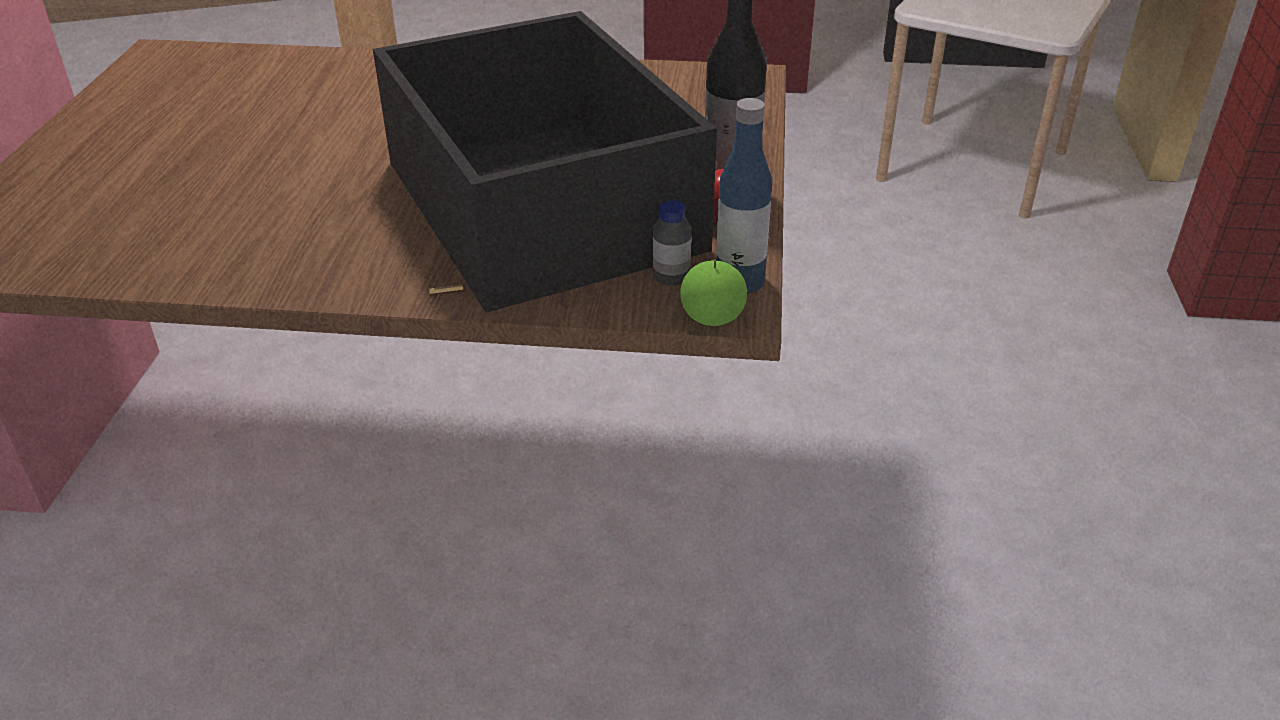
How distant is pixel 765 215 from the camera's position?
1310mm

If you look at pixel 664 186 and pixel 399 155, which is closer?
pixel 664 186

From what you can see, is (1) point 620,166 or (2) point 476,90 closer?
(1) point 620,166

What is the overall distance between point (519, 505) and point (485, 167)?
2.405ft

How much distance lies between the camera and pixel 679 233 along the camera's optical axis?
1.339 m

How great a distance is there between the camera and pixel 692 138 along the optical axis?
1.327 meters

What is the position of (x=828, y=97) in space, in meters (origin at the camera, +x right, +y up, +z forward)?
(0.565, 0.786, 3.433)

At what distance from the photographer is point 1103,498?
2.113 meters

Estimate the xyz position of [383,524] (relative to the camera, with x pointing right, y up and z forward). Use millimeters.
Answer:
(-463, -297, 2068)

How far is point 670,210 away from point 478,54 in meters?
0.429

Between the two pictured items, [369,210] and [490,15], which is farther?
[490,15]

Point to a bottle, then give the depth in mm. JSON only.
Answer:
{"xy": [746, 199], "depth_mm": 1285}

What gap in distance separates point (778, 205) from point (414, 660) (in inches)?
36.59

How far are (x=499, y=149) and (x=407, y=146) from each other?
193mm

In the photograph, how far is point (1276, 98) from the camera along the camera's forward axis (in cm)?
222.5

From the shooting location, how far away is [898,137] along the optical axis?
3231 millimetres

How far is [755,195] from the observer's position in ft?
4.212

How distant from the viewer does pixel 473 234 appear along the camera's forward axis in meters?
1.287
